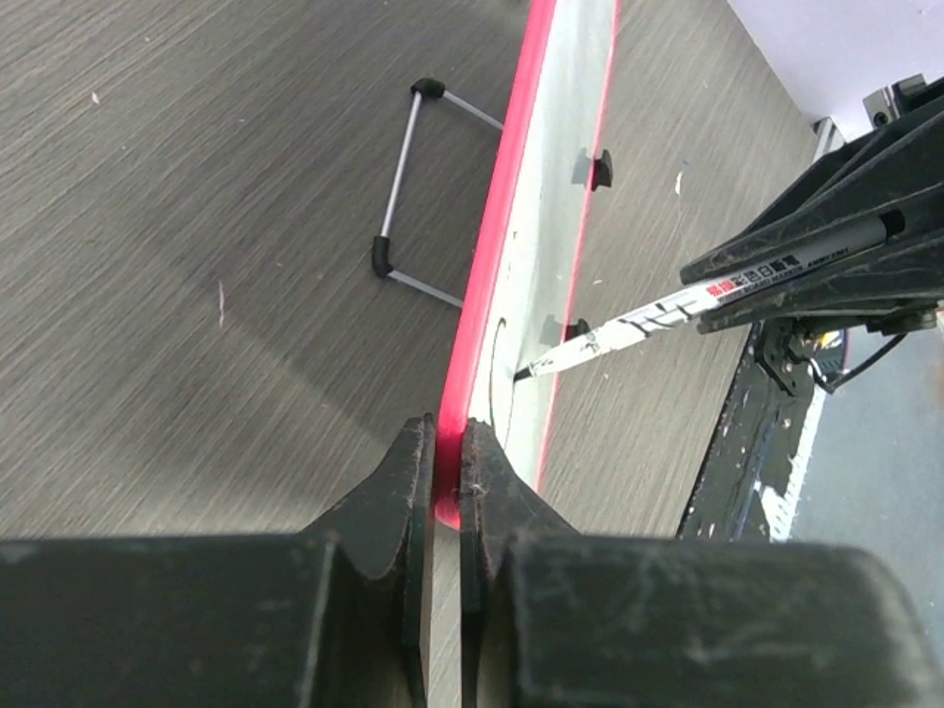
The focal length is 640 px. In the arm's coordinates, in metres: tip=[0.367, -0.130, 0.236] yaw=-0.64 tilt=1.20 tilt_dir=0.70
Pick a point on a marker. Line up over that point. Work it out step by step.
Marker: pixel (677, 309)
Spot straight below the gripper: (226, 487)
Gap right in the picture ~ 0.085 m
Gap up in the picture ~ 0.047 m
Picture right, in the arm's axes = (cos(yaw), sin(yaw)) = (cos(-0.64), sin(-0.64)) = (0.802, -0.597)
Picture up, in the arm's axes = (-sin(yaw), cos(yaw)) = (0.597, 0.802)
Move = gap right * picture right + gap up * picture up = 0.085 * (0.802, -0.597) + 0.047 * (0.597, 0.802) = (0.096, -0.013) m
Goal = tip + move = (0.367, -0.130) + (0.096, -0.013) = (0.463, -0.143) m
Length of the move = sqrt(0.096**2 + (-0.013)**2) = 0.097 m
Lined up before the move (within 0.02 m)? 0.097 >= 0.02, so no
